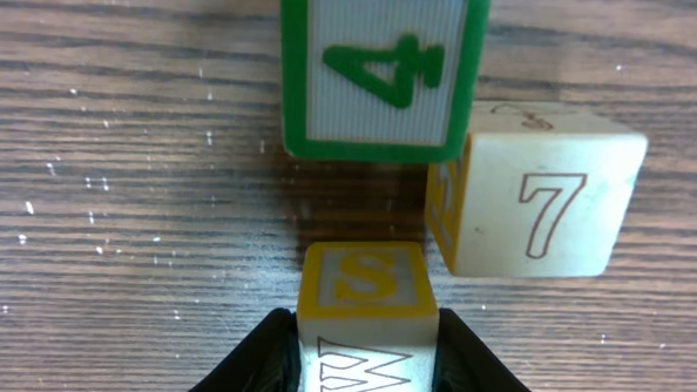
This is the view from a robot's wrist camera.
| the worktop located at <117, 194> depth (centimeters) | 9.9 |
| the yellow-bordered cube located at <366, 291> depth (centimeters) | 8.7 |
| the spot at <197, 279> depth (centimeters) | 11.0 |
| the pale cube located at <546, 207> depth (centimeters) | 6.7 |
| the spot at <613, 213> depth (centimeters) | 6.7 |
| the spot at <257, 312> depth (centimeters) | 11.5 |
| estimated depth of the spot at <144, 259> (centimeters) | 10.7 |
